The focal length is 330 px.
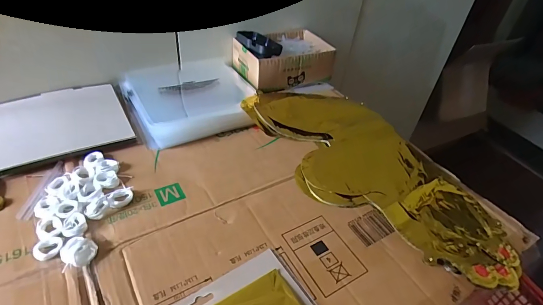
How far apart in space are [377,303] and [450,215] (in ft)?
0.61

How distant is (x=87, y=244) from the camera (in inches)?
14.54

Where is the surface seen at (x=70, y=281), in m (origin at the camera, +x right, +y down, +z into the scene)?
(-0.210, 0.135, 0.348)

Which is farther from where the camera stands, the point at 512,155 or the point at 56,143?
the point at 512,155

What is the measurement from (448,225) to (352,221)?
0.433 feet

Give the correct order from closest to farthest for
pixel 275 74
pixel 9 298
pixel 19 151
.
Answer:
pixel 9 298
pixel 19 151
pixel 275 74

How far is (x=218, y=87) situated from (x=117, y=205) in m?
0.32

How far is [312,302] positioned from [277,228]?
10.0 cm

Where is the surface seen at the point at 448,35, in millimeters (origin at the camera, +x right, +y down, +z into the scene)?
(640, -424, 1203)

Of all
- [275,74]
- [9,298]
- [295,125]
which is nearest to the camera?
[9,298]

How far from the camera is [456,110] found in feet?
4.63

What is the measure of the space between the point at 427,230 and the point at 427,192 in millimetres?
70

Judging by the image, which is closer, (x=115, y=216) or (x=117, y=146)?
(x=115, y=216)

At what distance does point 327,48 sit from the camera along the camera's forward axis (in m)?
0.72

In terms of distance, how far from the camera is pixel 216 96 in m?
0.63

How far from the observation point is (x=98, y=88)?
0.60m

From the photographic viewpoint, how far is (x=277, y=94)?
2.179 feet

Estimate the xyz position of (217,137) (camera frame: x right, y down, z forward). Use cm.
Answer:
(-8.9, -2.5, 55.2)

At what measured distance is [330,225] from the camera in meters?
0.43

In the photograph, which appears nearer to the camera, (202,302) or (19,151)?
(202,302)

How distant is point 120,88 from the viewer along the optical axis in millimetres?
620

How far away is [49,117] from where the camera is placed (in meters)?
0.53

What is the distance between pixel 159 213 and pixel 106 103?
26.2 cm
